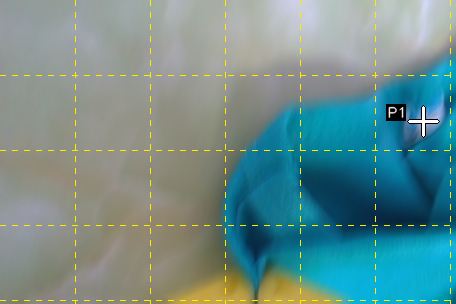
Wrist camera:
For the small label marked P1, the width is 0.4 in.
